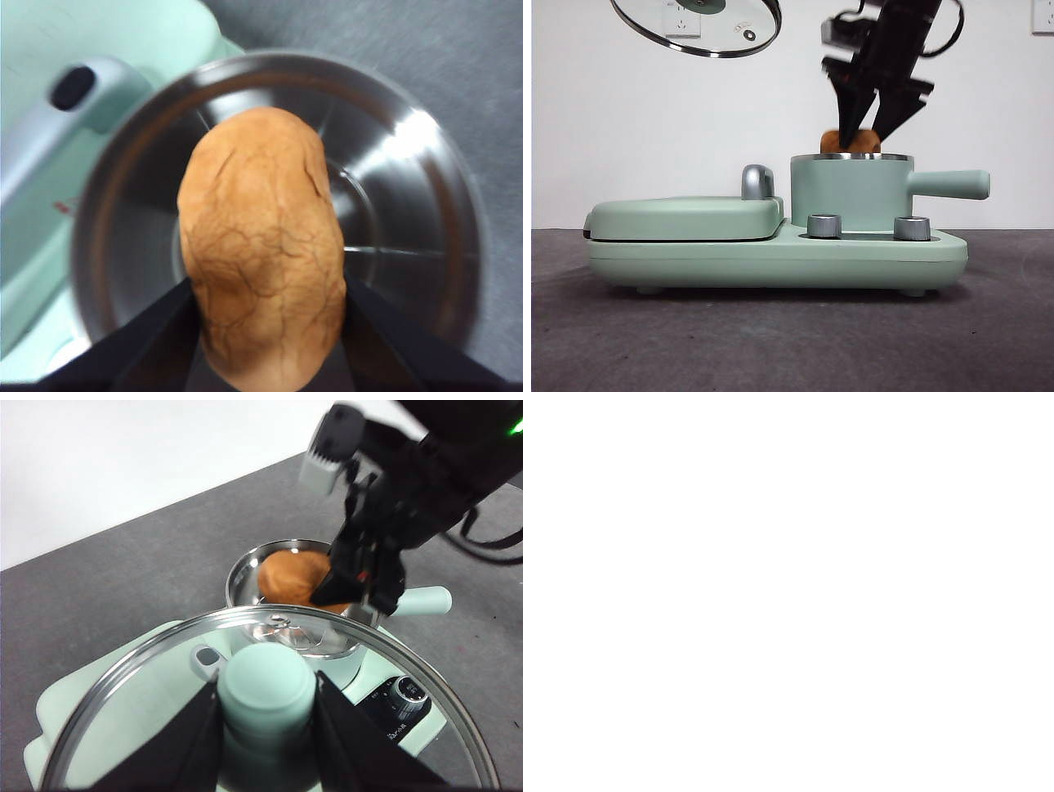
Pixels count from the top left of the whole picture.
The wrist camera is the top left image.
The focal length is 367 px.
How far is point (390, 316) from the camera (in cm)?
8.9
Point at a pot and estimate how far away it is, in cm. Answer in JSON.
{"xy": [409, 204], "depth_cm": 16.7}
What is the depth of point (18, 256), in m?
0.190
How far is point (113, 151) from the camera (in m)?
0.150
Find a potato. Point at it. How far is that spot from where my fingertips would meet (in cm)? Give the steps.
Where the fingertips would meet: pixel (270, 282), depth ≈ 12.3 cm
Potato: pixel (262, 245), depth ≈ 9.6 cm
Ahead = object depth − fingertip depth = 9.6 − 12.3 = -2.7 cm
Right of the fingertips ≈ -0.3 cm
Down from the fingertips ≈ -1.6 cm
Total distance = √(ahead² + right² + down²) = √((-2.7)² + (-0.3)² + (-1.6)²) = 3.2 cm
